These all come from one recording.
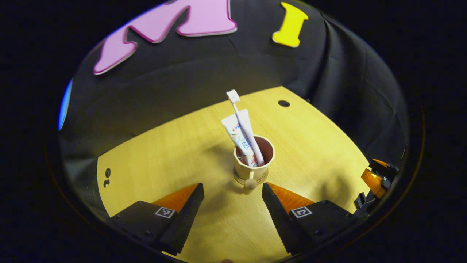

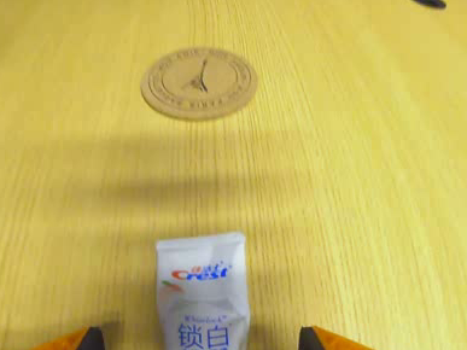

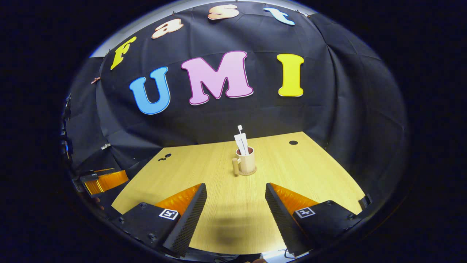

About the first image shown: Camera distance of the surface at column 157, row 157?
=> 0.279m.
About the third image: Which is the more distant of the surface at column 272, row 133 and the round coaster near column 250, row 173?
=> The surface at column 272, row 133.
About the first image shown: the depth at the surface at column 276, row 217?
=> 0.075m.
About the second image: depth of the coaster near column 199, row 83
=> 0.307m.
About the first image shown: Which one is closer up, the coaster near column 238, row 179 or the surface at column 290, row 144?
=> The coaster near column 238, row 179.
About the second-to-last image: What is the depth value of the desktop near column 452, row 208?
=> 0.236m.
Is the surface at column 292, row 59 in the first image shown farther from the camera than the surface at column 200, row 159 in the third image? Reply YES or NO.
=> NO.
